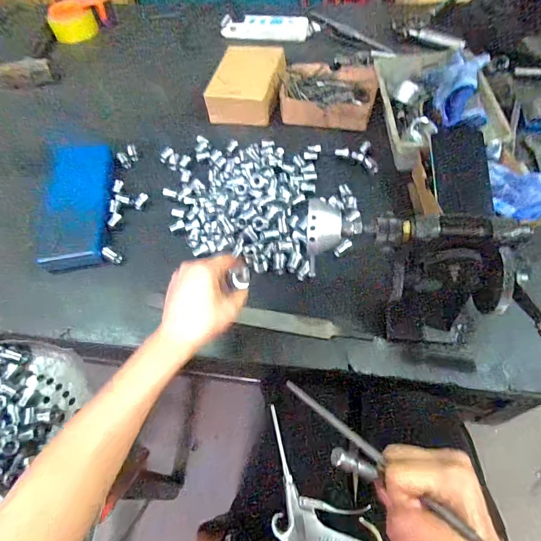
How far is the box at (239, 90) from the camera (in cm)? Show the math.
Edge pixels: (204, 90), (278, 90)
Actual size ≈ 14.4 cm
Apparent size = 278 - 204 = 74 px
Focal length ≈ 360 px
Distance from the camera = focal length * actual size / apparent size = 360 * 14.4 / 74 = 70.1 cm
